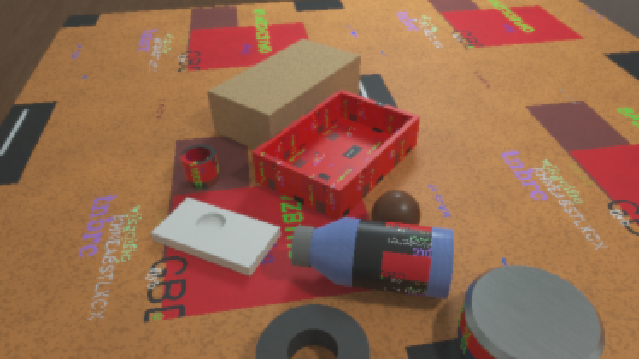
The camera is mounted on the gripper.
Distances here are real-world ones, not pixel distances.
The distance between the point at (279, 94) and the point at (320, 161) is 8 cm.
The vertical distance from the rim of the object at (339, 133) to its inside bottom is 3 cm.
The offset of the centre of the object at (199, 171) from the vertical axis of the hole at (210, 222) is 7 cm.
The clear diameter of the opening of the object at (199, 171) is 2 cm.
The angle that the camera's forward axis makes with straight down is 52°.
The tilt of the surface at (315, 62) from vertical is 90°.
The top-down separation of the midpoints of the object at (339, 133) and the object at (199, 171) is 13 cm.
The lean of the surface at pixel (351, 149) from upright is 90°.
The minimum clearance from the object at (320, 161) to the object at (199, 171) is 3 cm.
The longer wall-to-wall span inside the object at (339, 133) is 13 cm.
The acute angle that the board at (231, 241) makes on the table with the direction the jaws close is 25°.
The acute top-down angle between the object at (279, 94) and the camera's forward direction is 37°.
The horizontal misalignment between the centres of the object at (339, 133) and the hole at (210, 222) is 14 cm.
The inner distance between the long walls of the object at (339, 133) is 9 cm.
